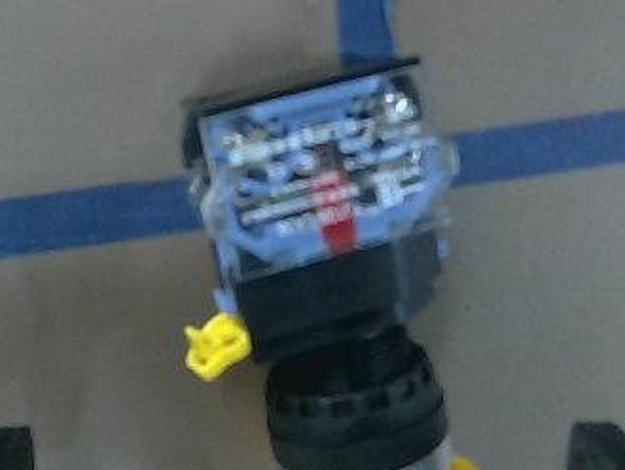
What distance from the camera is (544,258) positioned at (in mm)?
170

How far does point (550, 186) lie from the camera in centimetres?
16.7

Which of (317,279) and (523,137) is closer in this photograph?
(317,279)

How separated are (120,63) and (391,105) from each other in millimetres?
48

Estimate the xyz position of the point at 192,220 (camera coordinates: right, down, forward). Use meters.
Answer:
(-0.021, -0.002, 0.152)

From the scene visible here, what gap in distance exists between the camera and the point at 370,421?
13.0 cm

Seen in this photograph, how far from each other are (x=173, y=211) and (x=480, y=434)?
76 millimetres

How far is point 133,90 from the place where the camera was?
14.4 cm

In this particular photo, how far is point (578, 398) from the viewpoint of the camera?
180mm

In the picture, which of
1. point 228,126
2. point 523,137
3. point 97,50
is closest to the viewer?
point 228,126

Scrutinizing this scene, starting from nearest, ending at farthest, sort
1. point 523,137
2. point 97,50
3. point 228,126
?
point 228,126, point 97,50, point 523,137

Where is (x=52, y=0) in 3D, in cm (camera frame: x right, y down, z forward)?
(-4.1, -3.7, 13.7)

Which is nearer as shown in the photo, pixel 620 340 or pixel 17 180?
pixel 17 180

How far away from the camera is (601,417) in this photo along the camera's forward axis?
18.2cm

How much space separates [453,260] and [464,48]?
0.125ft

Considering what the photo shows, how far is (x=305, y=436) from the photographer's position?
0.130 meters

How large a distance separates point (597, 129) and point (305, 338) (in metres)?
0.076

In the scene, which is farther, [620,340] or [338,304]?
[620,340]

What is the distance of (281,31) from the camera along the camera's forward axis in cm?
14.7

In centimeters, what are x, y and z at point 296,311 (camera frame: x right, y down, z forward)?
(-0.2, 1.0, 12.1)

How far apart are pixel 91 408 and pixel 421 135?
78 mm

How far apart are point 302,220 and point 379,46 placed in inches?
1.87

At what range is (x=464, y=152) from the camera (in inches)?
6.33
